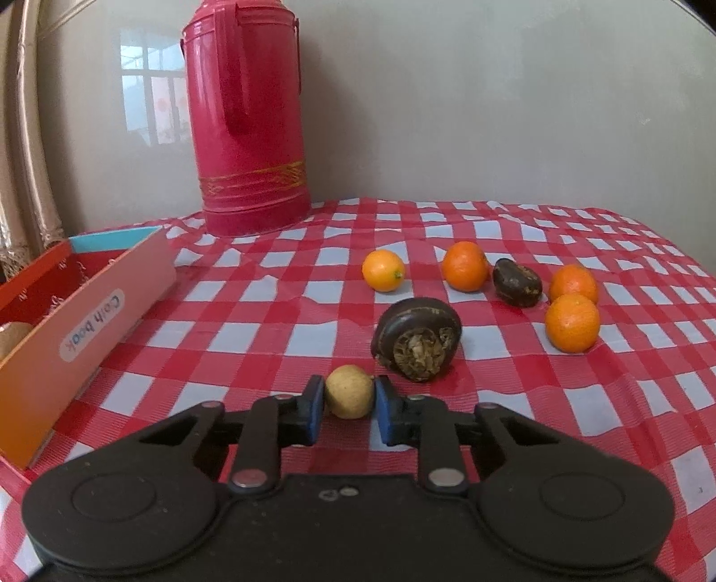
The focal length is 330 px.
- Can you estimate how wide the dark wrinkled fruit @ column 416, row 338 actually is?
- 4.4 centimetres
- how far away is the red-and-white cloth @ column 259, row 314 from the camera in this shot
- 24.5 centimetres
